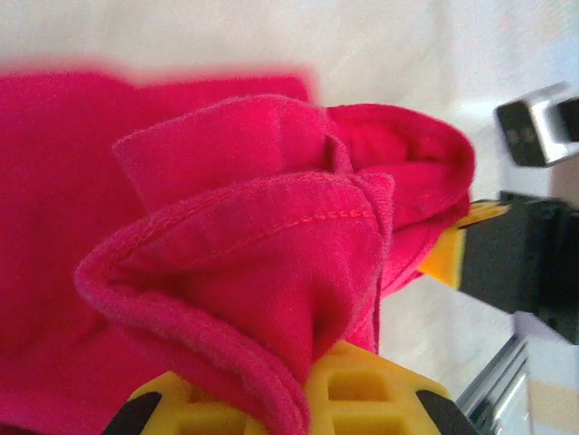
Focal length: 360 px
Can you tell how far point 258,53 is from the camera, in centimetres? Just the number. 25.2
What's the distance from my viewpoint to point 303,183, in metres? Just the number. 0.067
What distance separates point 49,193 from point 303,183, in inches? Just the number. 5.8
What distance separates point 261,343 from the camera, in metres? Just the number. 0.060
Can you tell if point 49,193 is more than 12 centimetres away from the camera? yes
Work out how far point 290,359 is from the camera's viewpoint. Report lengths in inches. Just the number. 2.4
